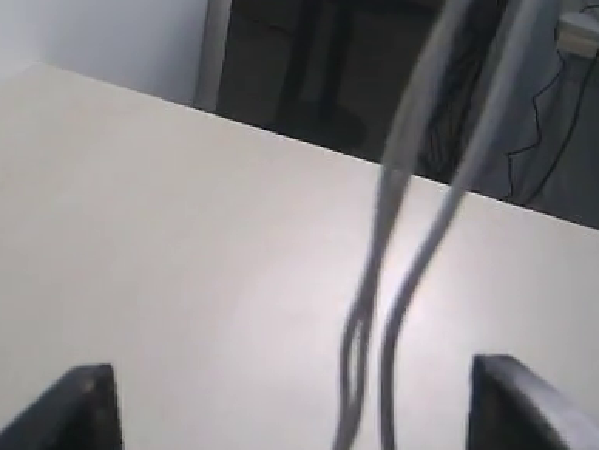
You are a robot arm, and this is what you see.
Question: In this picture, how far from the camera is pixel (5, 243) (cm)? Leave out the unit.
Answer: 56.7

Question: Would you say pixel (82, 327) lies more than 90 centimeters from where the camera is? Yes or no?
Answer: No

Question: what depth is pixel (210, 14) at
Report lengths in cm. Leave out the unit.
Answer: 121.6

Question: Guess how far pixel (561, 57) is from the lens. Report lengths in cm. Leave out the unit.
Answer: 151.2

